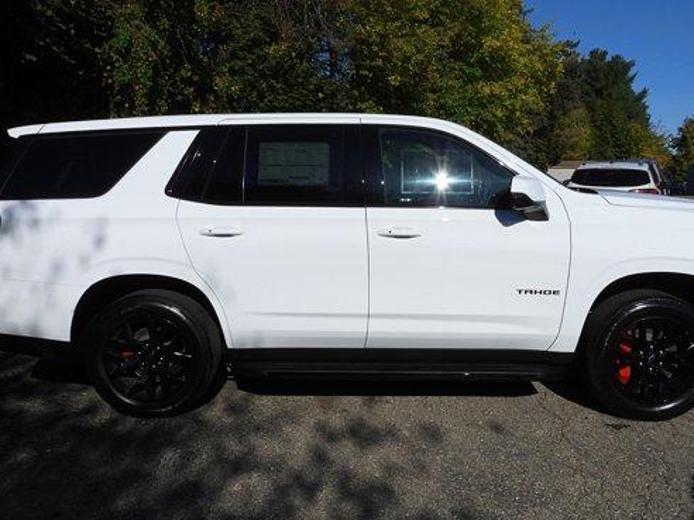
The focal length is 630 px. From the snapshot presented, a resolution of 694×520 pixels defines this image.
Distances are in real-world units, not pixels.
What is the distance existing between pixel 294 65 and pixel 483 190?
10.1 m

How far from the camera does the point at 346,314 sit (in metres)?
3.81

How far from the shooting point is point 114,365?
3.98m

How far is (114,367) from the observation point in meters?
3.98

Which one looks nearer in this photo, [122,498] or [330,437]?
[122,498]

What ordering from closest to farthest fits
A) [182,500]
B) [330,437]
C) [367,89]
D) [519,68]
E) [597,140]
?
[182,500] → [330,437] → [367,89] → [519,68] → [597,140]

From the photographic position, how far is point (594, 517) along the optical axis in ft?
9.67

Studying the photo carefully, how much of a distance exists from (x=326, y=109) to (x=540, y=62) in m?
15.3

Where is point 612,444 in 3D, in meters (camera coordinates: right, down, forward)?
(1.54, 1.07, 3.65)

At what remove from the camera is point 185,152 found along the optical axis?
3.93 meters

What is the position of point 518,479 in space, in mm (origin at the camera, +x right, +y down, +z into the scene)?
(893, 1144, 3300)

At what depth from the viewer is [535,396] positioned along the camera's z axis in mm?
4359

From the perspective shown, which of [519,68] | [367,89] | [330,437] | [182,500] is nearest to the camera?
[182,500]

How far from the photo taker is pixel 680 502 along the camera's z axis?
10.0 feet

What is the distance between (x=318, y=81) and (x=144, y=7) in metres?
3.97

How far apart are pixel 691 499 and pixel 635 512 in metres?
0.34

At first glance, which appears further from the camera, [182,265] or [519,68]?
[519,68]

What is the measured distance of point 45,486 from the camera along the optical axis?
128 inches

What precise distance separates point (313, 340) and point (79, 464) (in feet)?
4.72

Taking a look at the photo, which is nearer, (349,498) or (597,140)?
(349,498)

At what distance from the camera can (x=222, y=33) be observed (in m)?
12.1

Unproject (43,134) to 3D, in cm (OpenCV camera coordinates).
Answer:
(-193, -80, 406)

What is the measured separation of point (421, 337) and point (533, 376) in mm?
726
